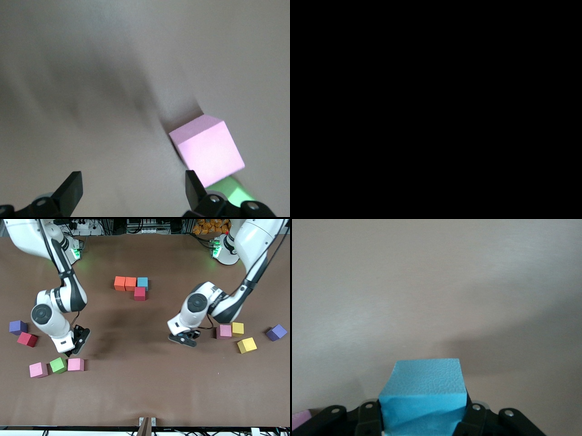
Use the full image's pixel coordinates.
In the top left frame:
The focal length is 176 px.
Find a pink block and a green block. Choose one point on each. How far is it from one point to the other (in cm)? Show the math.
Pink block: pixel (208, 149), depth ~ 19.7 cm
Green block: pixel (238, 192), depth ~ 20.3 cm
Gap across the image ~ 6.4 cm
Depth gap = 20.3 - 19.7 = 0.6 cm
Straight-line distance = sqrt(gap across the image**2 + depth gap**2) = sqrt(6.4**2 + 0.6**2) = 6.4 cm
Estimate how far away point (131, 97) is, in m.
0.250
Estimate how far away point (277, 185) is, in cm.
26.9
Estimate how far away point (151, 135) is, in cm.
25.5
